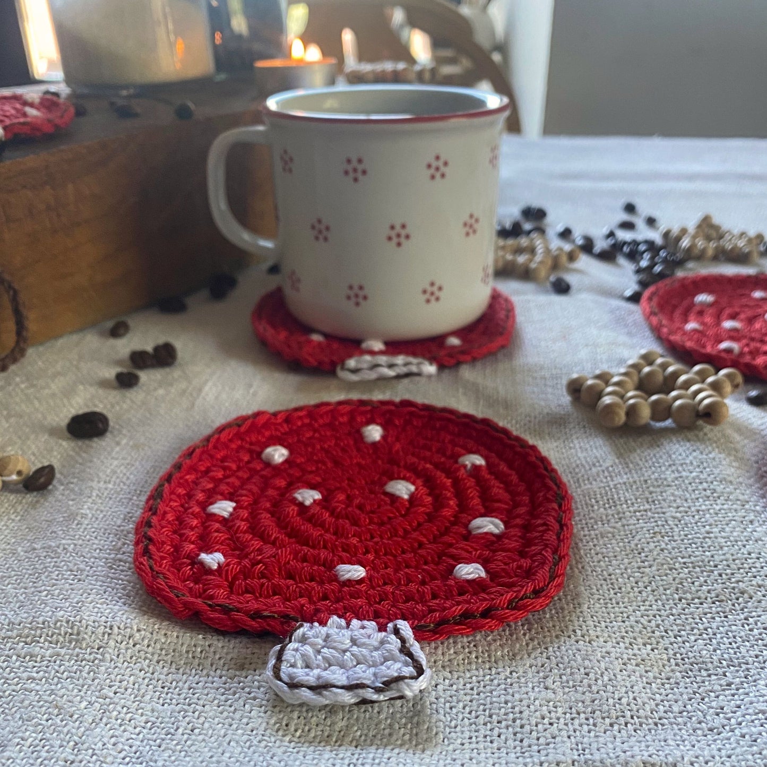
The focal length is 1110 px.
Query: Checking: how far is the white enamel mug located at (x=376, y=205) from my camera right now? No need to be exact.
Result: 369 millimeters
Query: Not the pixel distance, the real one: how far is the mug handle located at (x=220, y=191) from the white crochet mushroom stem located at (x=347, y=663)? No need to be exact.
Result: 210 millimeters
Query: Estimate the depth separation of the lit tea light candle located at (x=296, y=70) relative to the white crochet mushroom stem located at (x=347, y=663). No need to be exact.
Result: 232 millimeters
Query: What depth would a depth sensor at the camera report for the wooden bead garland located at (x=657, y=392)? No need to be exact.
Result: 365 millimeters
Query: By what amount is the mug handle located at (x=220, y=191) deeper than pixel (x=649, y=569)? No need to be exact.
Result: 120 millimeters
